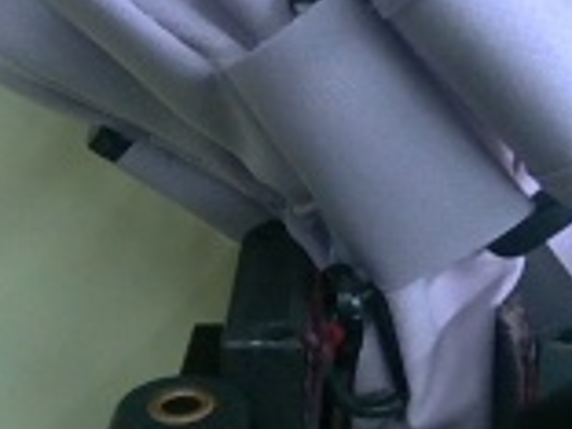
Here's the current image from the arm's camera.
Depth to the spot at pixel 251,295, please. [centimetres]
Close to 8.5 centimetres.
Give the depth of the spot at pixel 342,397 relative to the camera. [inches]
Its depth is about 3.3 inches.
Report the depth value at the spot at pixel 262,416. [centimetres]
It's roughly 7.7 centimetres from the lens.
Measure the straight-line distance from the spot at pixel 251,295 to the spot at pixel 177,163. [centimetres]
Just about 2.3 centimetres.
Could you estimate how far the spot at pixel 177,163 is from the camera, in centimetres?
The camera is 9.9 centimetres from the spot at pixel 177,163.
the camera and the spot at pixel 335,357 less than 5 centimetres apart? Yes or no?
no
